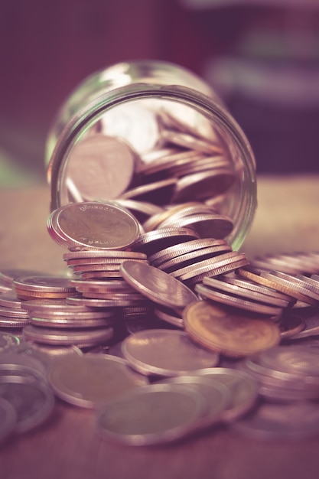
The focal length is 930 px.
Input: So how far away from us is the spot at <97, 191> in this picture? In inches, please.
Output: 11.7 inches from the camera.
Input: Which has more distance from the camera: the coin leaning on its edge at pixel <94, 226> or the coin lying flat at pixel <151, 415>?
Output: The coin leaning on its edge, it's more distant.
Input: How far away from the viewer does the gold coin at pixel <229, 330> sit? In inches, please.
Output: It's about 8.9 inches away.
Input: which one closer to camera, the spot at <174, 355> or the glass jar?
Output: The closer one is the spot at <174, 355>.
